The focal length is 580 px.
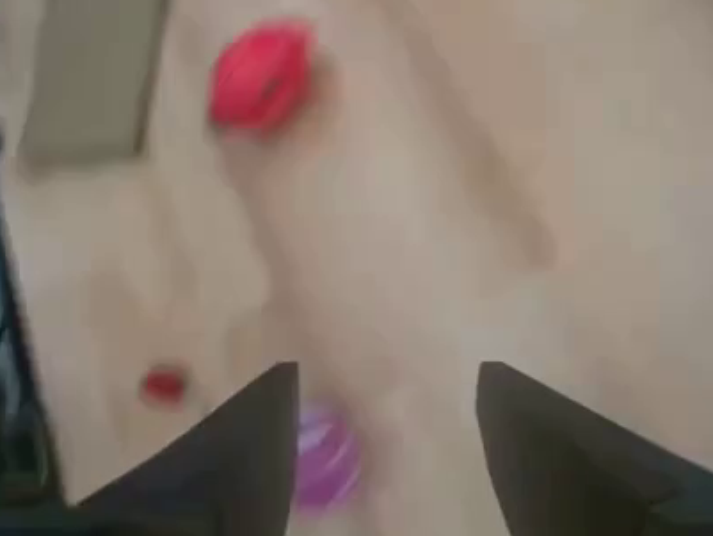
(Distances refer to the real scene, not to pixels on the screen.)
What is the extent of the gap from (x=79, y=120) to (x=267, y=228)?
0.608ft

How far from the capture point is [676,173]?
25.2 cm

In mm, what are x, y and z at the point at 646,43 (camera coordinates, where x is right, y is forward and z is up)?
(132, 267, 102)

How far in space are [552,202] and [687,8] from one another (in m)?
0.104

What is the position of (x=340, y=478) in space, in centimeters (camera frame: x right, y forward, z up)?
(-0.7, 25.7, -9.5)

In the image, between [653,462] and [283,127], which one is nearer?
[653,462]

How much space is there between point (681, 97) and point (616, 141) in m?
0.032

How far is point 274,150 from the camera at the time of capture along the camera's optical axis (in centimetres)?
34.4

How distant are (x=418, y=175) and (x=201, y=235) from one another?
0.141m

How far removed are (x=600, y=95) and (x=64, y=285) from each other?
1.158 ft

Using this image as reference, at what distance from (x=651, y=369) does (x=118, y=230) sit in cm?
32.5

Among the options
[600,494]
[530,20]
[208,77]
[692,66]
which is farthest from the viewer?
[208,77]

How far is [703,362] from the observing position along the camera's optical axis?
234 mm

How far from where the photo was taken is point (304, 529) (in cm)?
29.0

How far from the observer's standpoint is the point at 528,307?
0.873ft

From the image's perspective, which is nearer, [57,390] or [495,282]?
[495,282]

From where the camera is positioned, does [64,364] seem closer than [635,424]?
No

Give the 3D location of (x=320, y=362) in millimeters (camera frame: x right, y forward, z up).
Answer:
(-19, 304, -50)

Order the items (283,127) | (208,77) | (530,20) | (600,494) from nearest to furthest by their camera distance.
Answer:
(600,494) → (530,20) → (283,127) → (208,77)

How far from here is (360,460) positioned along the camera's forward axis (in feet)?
0.929

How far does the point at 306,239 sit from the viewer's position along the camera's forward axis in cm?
32.2

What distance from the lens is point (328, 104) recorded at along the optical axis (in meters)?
0.334

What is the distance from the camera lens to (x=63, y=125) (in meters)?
0.416
